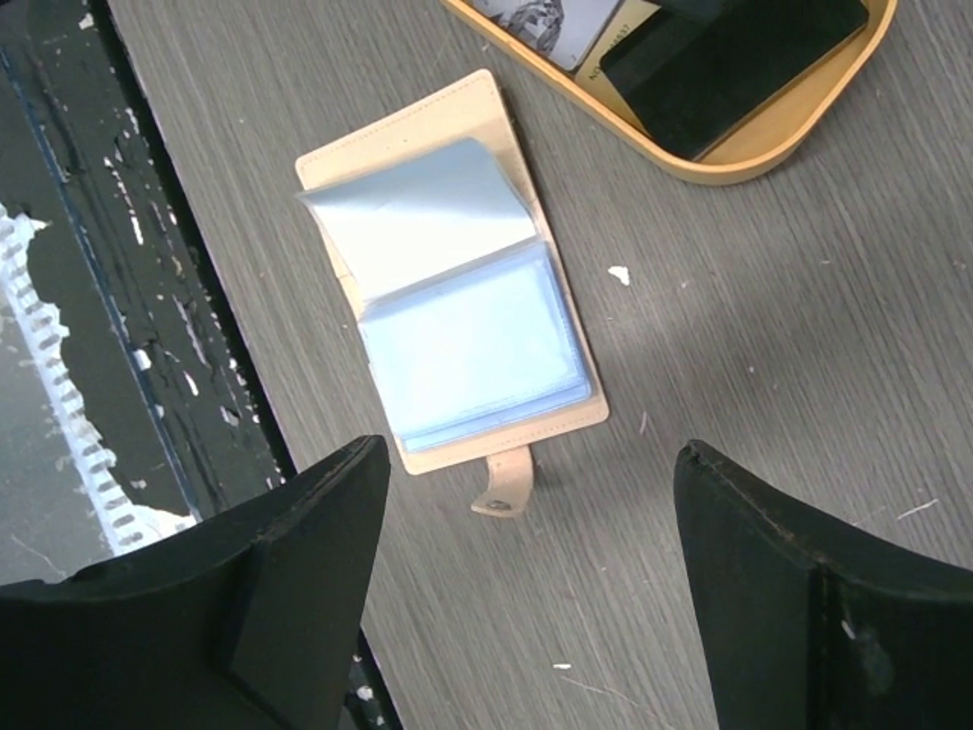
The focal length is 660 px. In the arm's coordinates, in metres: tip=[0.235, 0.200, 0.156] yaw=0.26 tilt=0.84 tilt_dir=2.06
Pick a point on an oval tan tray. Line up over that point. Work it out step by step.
Oval tan tray: pixel (768, 136)
Where the gripper would land: (610, 393)
Error right in the picture ≈ 0.063 m
Error up in the picture ≈ 0.103 m
Picture right, in the arm's axes = (cos(yaw), sin(yaw)) = (cos(0.26), sin(0.26)) = (0.966, 0.257)
Picture up, in the arm's axes = (-sin(yaw), cos(yaw)) = (-0.257, 0.966)
Move = error right · picture right + error up · picture up = 0.063 · (0.966, 0.257) + 0.103 · (-0.257, 0.966) = (0.034, 0.116) m
Target = tip + move = (0.235, 0.200) + (0.034, 0.116) = (0.269, 0.316) m
Length of the move = √(0.034² + 0.116²) = 0.121 m
Lined up before the move (within 0.02 m)? 0.121 ≥ 0.02, so no
